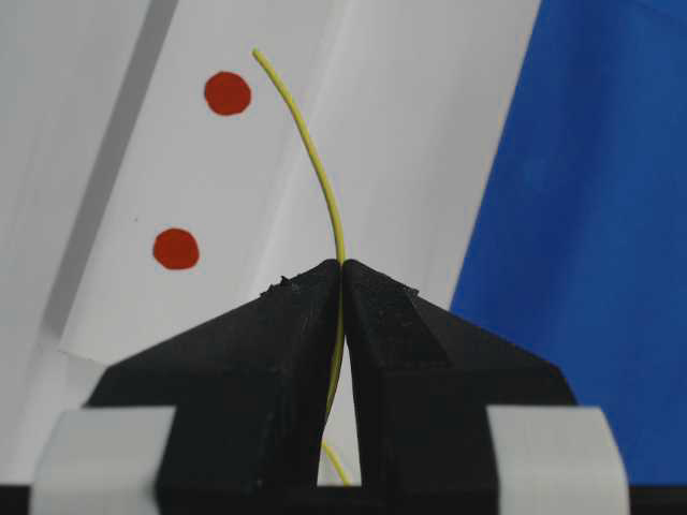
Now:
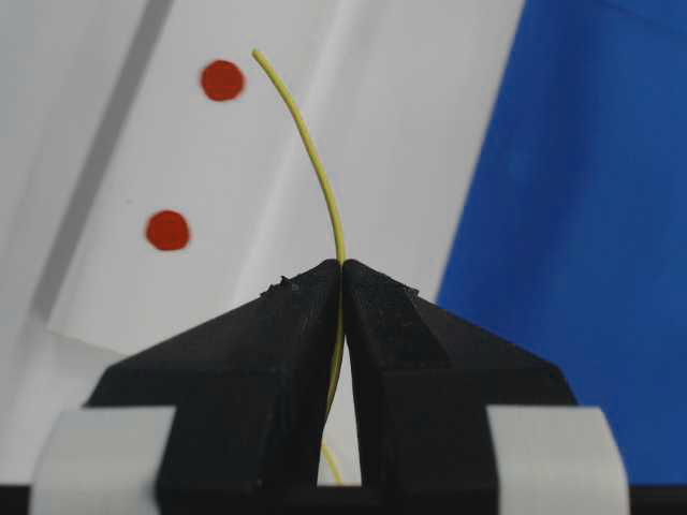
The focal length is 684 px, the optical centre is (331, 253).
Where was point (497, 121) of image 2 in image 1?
[512, 125]
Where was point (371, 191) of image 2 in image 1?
[382, 200]
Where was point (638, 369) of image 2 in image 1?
[654, 377]
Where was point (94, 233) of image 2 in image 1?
[102, 253]
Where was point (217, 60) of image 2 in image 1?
[222, 73]
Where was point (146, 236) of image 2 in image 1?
[154, 255]
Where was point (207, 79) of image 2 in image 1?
[212, 93]
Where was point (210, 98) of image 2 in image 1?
[216, 112]
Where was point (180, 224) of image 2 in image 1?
[189, 243]
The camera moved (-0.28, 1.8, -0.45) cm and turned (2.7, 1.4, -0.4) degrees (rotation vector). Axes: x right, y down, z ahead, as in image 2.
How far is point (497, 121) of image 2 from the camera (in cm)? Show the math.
In image 1: (512, 125)
Lens distortion: small
Corrected for the turn = (512, 125) rotated by (-2.7, -1.4, 0.4) degrees = (494, 160)
Parallax in y = 160 - 121 = 39 px
Pixels from centre = 160 - 253 = -93 px
Depth = (focal length * move down - pixels from centre * move ahead) / parallax = (684 * 1.8 - (-93) * (-0.45)) / 39 = (1231.2 - 41.85) / 39 = 1189.35 / 39 = 30.5 cm
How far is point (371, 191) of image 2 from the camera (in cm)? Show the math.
In image 1: (382, 200)
Lens distortion: small
Corrected for the turn = (382, 200) rotated by (-2.7, -1.4, 0.4) degrees = (365, 233)
Parallax in y = 233 - 191 = 42 px
Pixels from centre = 233 - 253 = -20 px
Depth = (focal length * move down - pixels from centre * move ahead) / parallax = (684 * 1.8 - (-20) * (-0.45)) / 42 = (1231.2 - 9) / 42 = 1222.2 / 42 = 29.1 cm
